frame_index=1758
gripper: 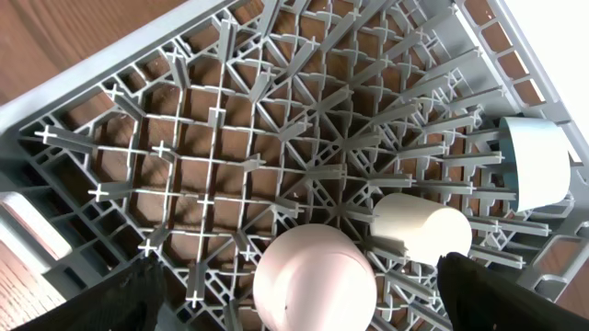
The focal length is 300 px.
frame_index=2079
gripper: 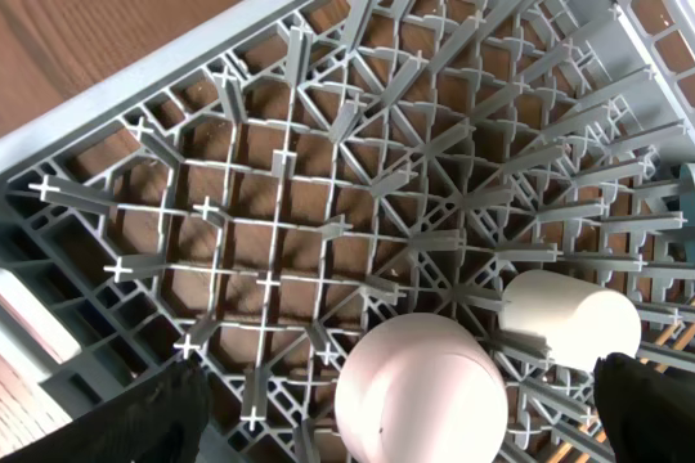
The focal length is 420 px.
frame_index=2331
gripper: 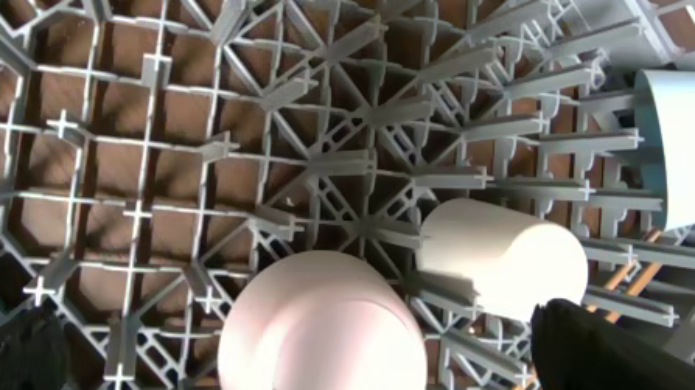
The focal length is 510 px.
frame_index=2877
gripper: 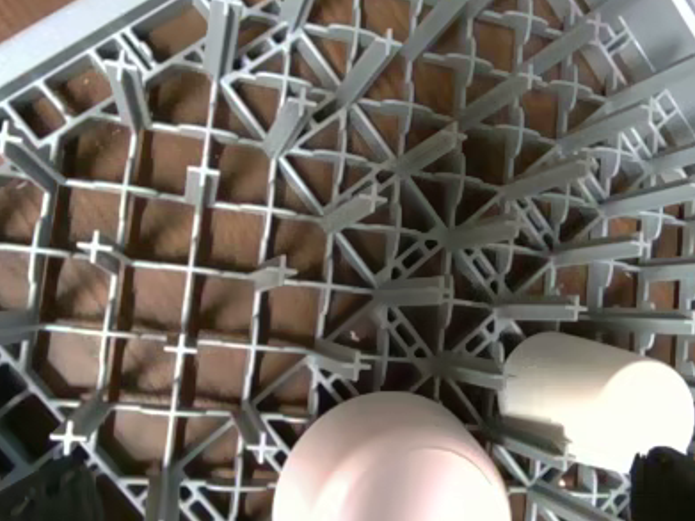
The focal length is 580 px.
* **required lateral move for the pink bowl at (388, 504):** Right.
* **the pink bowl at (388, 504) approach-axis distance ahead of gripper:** 0.115 meters.
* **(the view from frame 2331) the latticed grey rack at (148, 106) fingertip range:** 0.255 meters.
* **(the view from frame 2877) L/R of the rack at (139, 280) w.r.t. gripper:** Left.
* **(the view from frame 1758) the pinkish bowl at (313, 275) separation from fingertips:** 0.171 meters.
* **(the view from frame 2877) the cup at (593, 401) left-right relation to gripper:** Right.
